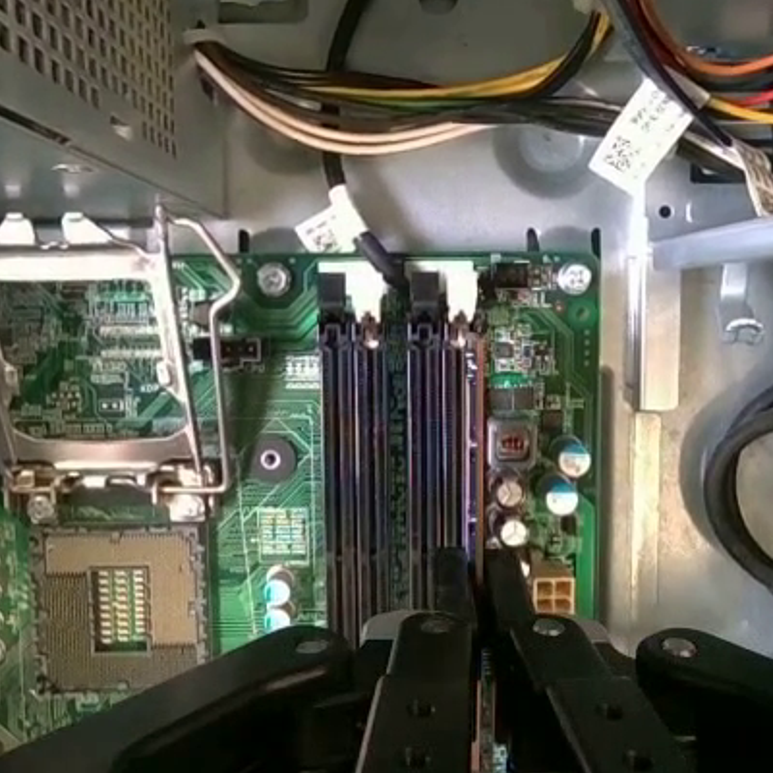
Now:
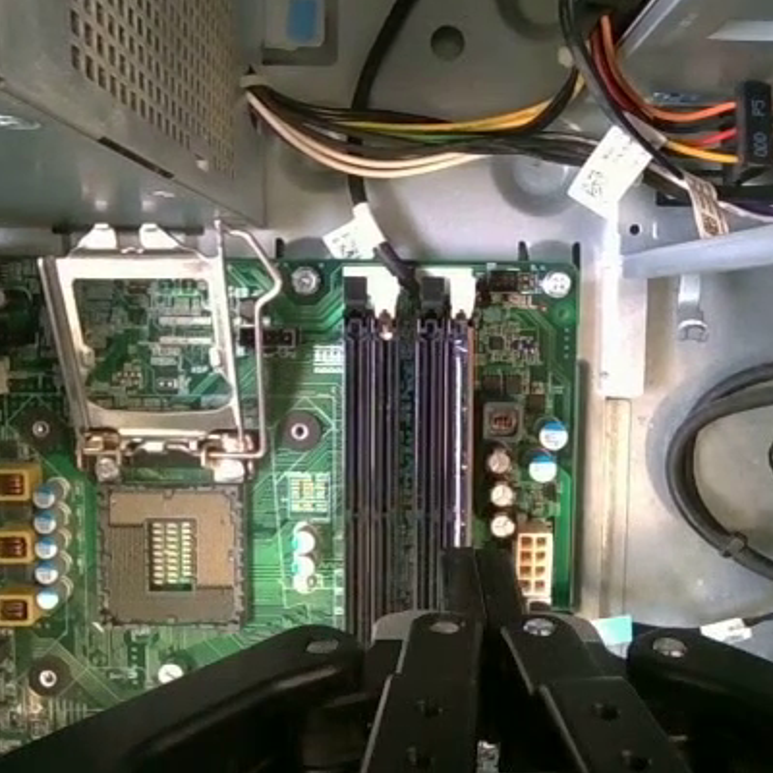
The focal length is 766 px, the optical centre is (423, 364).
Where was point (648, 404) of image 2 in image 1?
[682, 418]
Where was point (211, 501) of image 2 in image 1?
[167, 544]
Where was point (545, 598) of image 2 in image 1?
hidden
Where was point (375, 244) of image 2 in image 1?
[356, 234]
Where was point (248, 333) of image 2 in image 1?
[204, 343]
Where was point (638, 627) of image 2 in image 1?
hidden
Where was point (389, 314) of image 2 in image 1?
[373, 317]
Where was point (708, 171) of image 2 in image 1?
[754, 139]
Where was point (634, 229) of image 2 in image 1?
[665, 211]
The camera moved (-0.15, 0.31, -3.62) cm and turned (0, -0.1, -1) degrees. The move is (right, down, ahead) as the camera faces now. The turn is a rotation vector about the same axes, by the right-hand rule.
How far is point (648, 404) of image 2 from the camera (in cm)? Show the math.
In image 1: (682, 418)
Lens distortion: small
Without the rotation = (682, 418) rotated by (0, 0.1, 1) degrees = (683, 423)
Parallax in x = 683 - 648 = 35 px
Pixels from centre = 683 - 423 = 260 px
Depth = (focal length · move right - pixels from centre · move ahead) / parallax = (766 · (-0.15) - 260 · (-3.62)) / 35 = (-114.9 - (-941.2)) / 35 = 826.3 / 35 = 23.6 cm
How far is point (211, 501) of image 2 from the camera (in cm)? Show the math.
In image 1: (167, 544)
Lens distortion: small
Without the rotation = (167, 544) rotated by (0, 0.1, 1) degrees = (165, 539)
Parallax in x = 165 - 211 = -46 px
Pixels from centre = 165 - 423 = -258 px
Depth = (focal length · move right - pixels from centre · move ahead) / parallax = (766 · (-0.15) - (-258) · (-3.62)) / (-46) = (-114.9 - 933.96) / (-46) = -1048.86 / (-46) = 22.8 cm
